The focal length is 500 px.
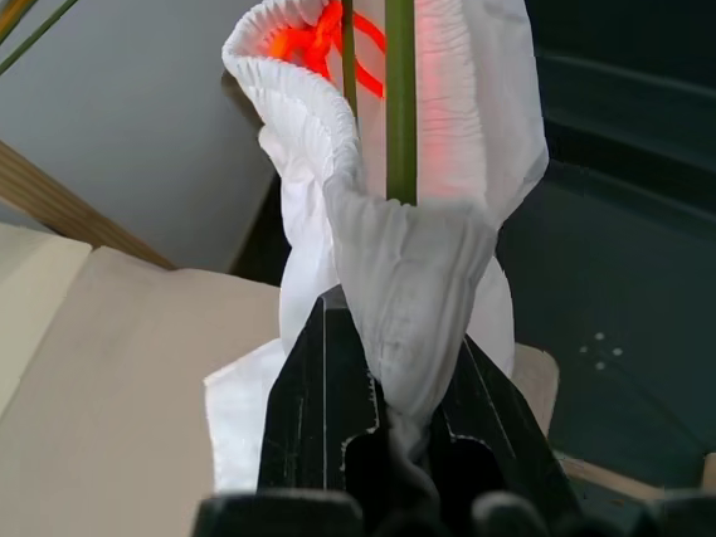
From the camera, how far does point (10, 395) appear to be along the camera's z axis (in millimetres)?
407

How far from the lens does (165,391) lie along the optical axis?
0.36 meters

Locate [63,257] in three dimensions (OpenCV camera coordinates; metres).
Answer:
(-0.282, -0.011, 0.467)

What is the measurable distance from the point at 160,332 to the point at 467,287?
1.221 ft

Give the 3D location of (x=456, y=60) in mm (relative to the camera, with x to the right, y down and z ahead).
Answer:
(24, -51, 125)

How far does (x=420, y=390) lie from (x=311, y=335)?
0.057ft

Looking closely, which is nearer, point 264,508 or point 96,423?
point 264,508

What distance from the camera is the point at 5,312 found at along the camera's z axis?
0.45 meters

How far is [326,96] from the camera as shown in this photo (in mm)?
99

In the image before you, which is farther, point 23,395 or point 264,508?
point 23,395

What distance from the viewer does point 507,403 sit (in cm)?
6.4

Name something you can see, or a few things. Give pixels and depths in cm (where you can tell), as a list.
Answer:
- cloth (408, 292): 6.2 cm
- wire hanger (402, 89)

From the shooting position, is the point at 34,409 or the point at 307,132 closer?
the point at 307,132

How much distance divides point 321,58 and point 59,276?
0.42m

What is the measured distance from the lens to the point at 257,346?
0.35 meters

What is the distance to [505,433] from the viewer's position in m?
0.06

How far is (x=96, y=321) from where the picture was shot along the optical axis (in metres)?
0.42
